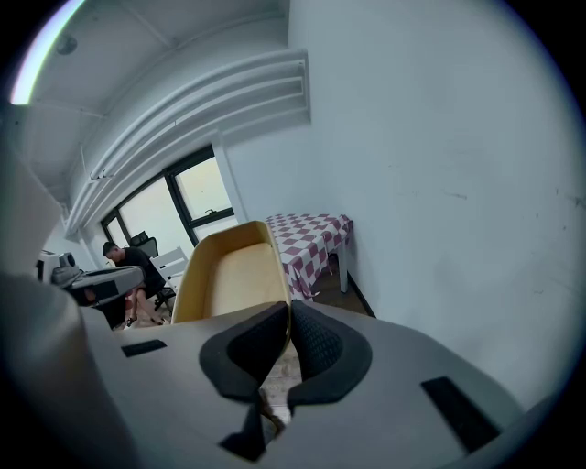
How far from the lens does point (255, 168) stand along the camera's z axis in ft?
4.353

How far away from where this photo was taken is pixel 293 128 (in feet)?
3.903

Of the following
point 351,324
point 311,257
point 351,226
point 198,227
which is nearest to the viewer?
point 351,324

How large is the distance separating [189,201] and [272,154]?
4.486ft

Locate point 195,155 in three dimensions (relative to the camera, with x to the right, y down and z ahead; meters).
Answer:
(-1.202, -0.971, 1.401)

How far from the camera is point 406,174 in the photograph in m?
0.361

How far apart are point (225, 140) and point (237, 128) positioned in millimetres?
173

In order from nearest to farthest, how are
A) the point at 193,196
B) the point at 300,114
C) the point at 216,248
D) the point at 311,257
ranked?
the point at 216,248, the point at 311,257, the point at 300,114, the point at 193,196

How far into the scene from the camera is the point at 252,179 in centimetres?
136.7

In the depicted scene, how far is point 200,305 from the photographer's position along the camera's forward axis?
0.138 metres

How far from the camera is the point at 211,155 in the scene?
143.7 centimetres

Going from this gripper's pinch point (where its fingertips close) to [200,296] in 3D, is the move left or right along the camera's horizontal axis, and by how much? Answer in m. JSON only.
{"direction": "left", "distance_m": 0.103}

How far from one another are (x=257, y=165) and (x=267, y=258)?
4.556 ft

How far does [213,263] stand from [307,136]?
1.475 meters

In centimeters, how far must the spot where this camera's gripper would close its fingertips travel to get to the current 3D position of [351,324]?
5.7

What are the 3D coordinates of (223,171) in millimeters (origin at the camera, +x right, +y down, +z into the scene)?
(-694, -627, 1278)

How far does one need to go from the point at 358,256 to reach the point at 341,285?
359 mm

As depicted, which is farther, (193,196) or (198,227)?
(198,227)

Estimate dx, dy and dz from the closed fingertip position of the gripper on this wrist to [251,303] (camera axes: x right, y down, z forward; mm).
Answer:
(-38, 26, 35)

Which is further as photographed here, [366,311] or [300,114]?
[300,114]

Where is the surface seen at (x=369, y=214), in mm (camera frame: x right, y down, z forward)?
(427, -97, 695)

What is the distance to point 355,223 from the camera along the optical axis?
0.906m

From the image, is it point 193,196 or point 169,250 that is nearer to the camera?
point 193,196

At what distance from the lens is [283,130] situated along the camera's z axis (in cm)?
119.5

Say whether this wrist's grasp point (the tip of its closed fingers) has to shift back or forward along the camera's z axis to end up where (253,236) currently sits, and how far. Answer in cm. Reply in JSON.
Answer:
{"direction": "forward", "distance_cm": 9.0}

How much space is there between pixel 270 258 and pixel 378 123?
612 mm

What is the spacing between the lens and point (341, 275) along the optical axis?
3.742 ft
